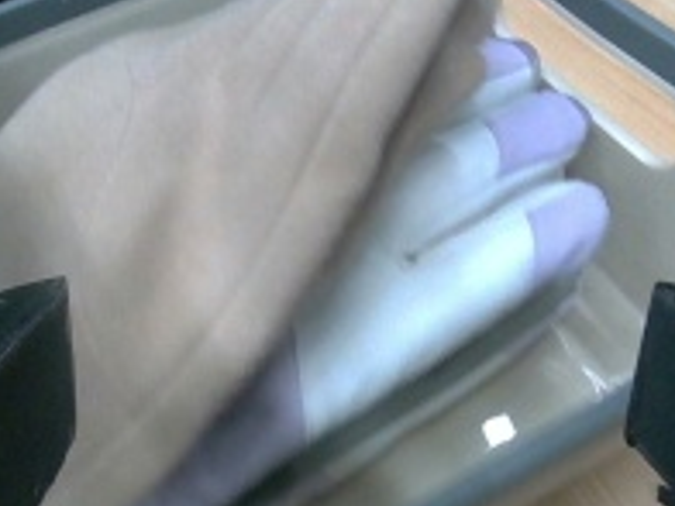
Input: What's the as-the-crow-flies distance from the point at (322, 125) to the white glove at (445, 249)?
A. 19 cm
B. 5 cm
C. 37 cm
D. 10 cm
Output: B
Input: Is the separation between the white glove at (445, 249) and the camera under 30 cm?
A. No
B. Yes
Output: B
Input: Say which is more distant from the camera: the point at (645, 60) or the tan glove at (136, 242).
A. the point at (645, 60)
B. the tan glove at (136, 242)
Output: A
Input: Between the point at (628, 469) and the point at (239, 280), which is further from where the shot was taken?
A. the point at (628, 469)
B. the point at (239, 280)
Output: A
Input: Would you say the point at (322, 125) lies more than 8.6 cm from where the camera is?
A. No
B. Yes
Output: B
